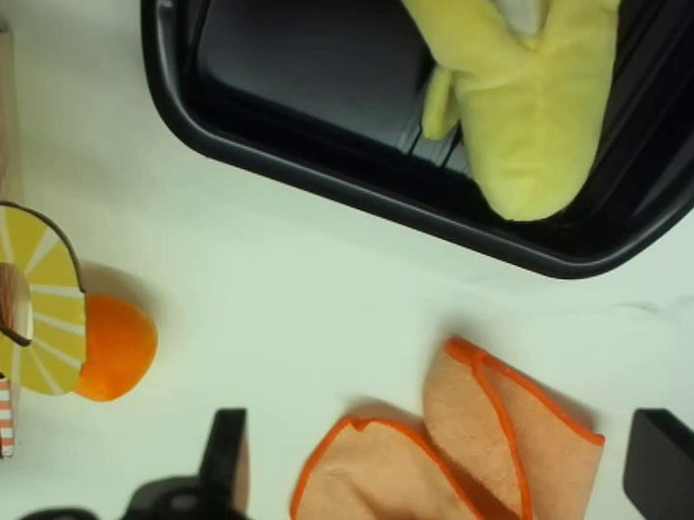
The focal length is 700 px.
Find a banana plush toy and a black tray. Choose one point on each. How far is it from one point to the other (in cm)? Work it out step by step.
Banana plush toy: pixel (520, 82), depth ≈ 25.4 cm
Black tray: pixel (287, 77), depth ≈ 30.8 cm
Difference in the image plane ≈ 8.8 cm
Depth difference = 30.8 - 25.4 = 5.4 cm
Distance = sqrt(difference in the image plane^2 + depth difference^2) = sqrt(8.8^2 + 5.4^2) = 10.3 cm
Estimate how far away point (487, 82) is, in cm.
25.6
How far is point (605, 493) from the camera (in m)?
0.467
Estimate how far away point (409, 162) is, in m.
0.329
